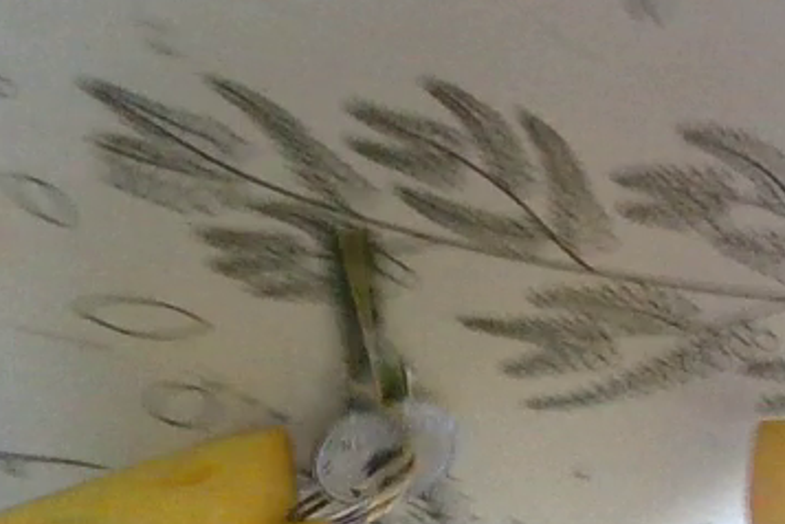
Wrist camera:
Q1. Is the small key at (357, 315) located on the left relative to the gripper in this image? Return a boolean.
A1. true

